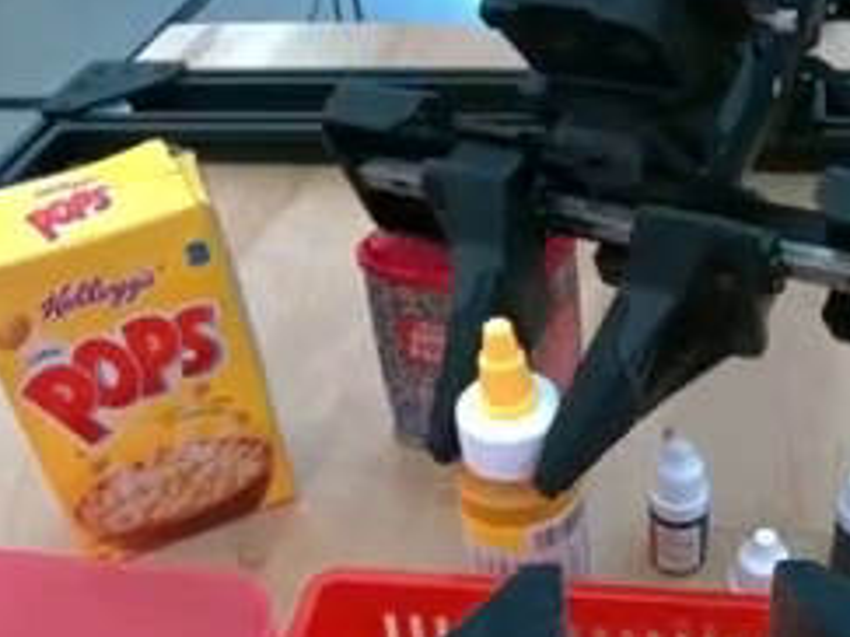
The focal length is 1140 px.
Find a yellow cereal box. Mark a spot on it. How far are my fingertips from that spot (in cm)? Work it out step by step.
Where the fingertips would meet: pixel (660, 602), depth ≈ 11.0 cm
Yellow cereal box: pixel (92, 267), depth ≈ 31.4 cm
Forward = object depth − fingertip depth = 31.4 − 11.0 = 20.4 cm
Right of the fingertips ≈ -13.9 cm
Down from the fingertips ≈ -5.7 cm
Distance = √(forward² + right² + down²) = √(20.4² + (-13.9)² + (-5.7)²) = 25.3 cm
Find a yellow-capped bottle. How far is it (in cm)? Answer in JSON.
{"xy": [519, 526], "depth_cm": 28.7}
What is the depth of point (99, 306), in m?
0.321
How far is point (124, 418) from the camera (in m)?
0.346
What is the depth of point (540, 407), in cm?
28.3
